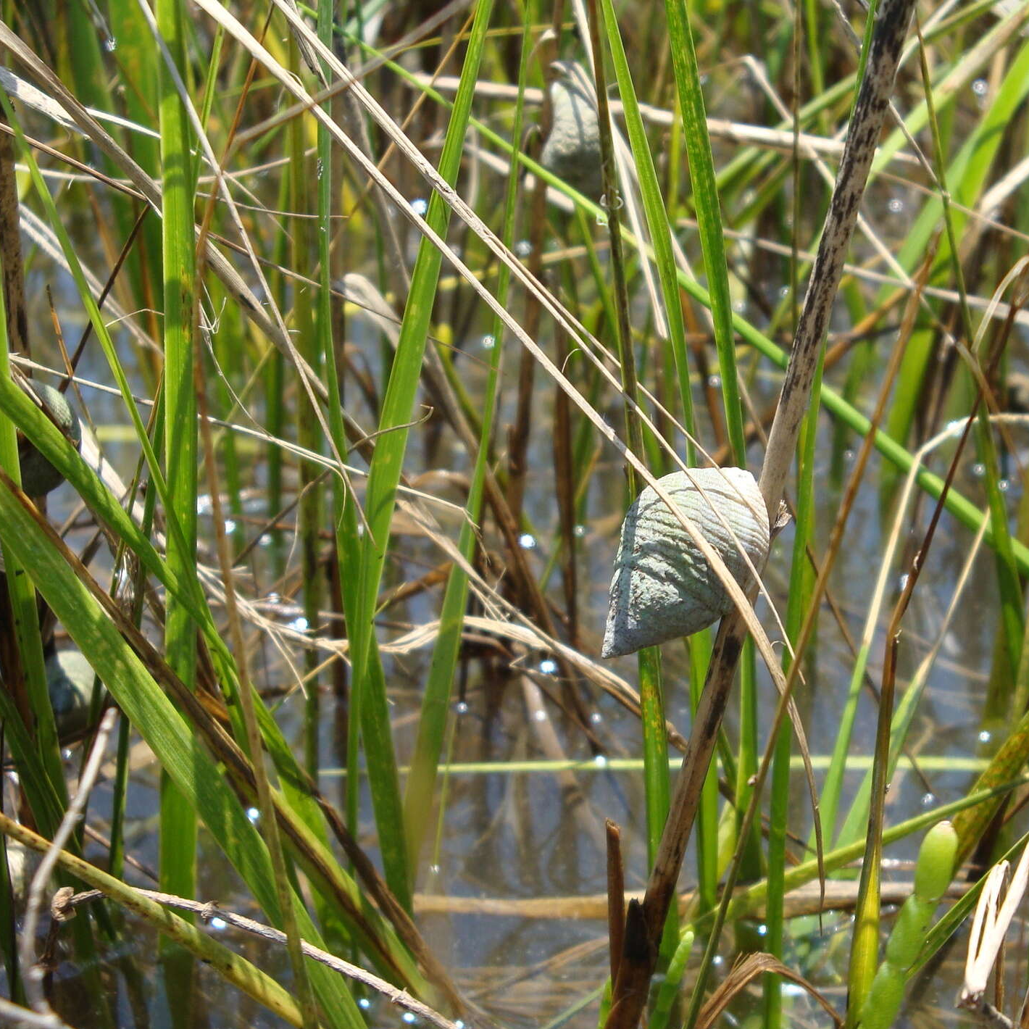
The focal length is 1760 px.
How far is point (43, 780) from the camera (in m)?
0.209
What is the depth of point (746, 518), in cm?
16.8
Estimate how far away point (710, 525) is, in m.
0.167
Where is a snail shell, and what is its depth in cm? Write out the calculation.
Location: (677, 561)
Opposite edges: (607, 656), (747, 472)
Size in pixels = sqrt((747 - 607)**2 + (656 - 472)**2) = 231 px
True size ~ 2.2 cm
Depth = focal length * true size / size in pixels = 1760 * 2.2 / 231 = 16.8 cm
